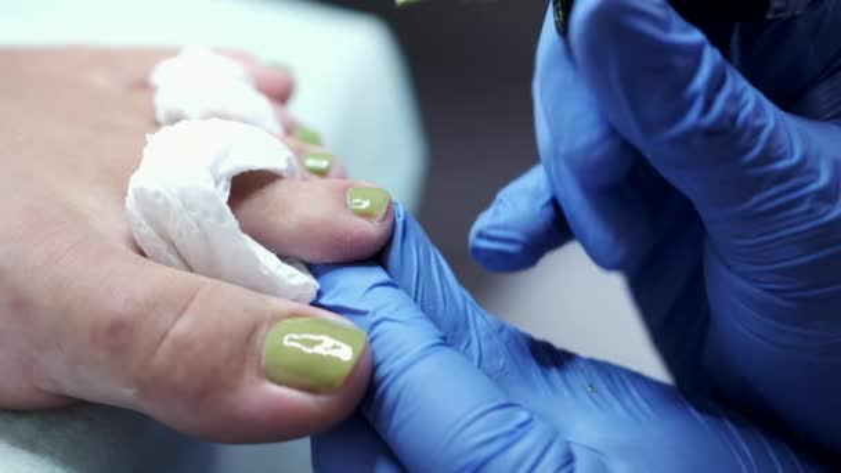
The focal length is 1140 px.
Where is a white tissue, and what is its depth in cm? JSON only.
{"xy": [202, 206], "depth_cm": 17.9}
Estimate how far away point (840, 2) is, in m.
0.188
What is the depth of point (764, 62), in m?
0.195
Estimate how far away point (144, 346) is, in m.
0.171
